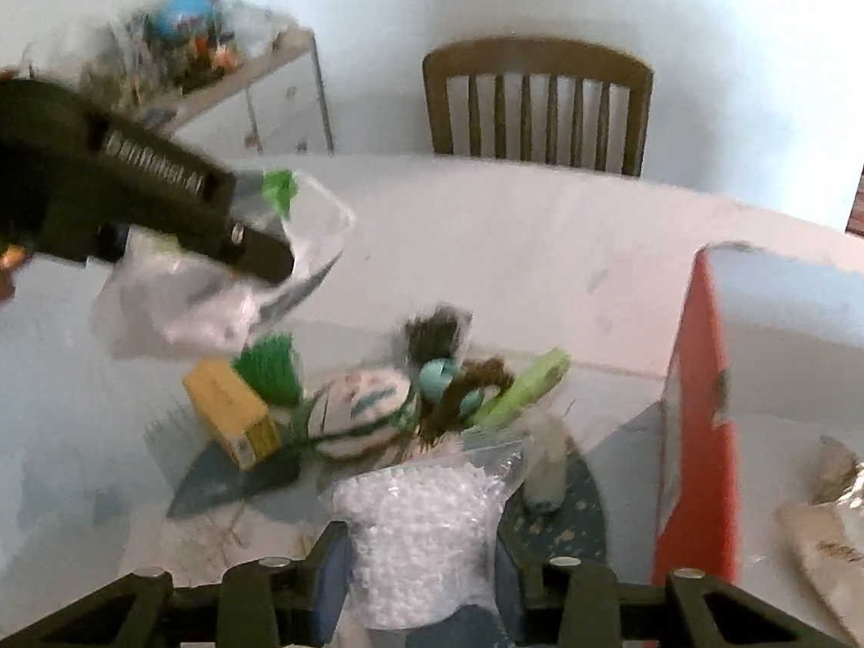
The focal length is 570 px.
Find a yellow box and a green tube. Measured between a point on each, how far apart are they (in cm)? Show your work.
Yellow box: pixel (234, 414), depth ~ 31.8 cm
Green tube: pixel (524, 387), depth ~ 33.1 cm
Gap across the image ~ 16.9 cm
Depth gap = 33.1 - 31.8 = 1.3 cm
Total distance = sqrt(gap across the image**2 + depth gap**2) = sqrt(16.9**2 + 1.3**2) = 16.9 cm
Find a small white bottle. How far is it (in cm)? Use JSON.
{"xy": [551, 471], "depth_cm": 29.1}
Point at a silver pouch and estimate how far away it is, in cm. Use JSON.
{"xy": [852, 524], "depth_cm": 21.6}
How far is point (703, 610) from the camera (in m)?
0.073
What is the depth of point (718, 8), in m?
0.828
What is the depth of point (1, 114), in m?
0.093
